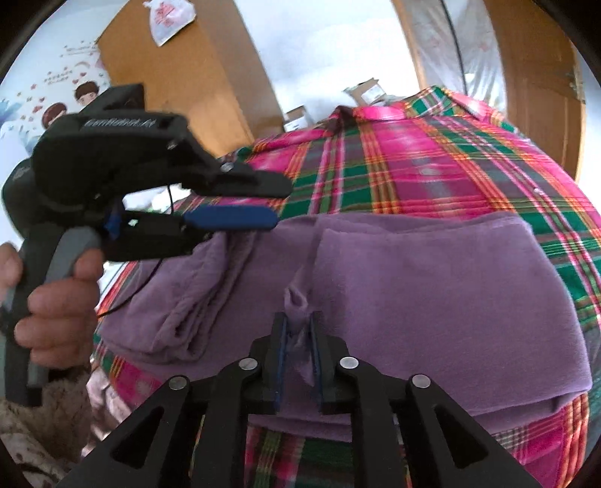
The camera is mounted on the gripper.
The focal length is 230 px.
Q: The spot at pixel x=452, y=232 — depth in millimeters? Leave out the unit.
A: 140
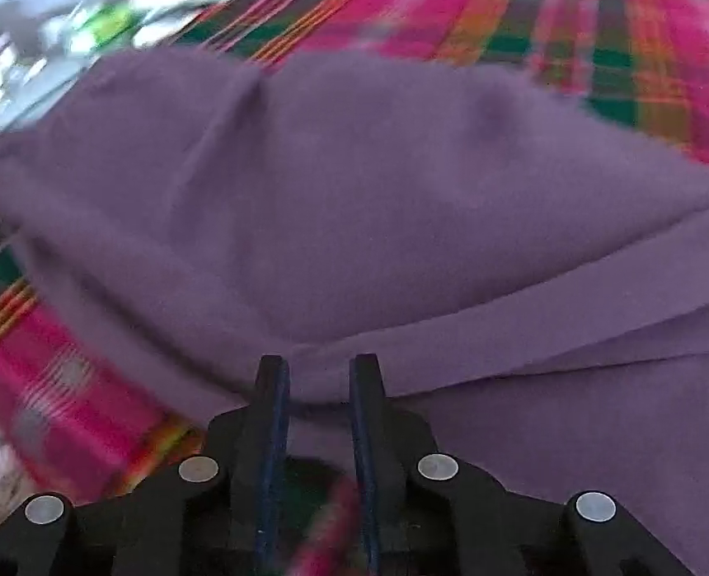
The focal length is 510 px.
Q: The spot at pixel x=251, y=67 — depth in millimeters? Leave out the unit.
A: 251
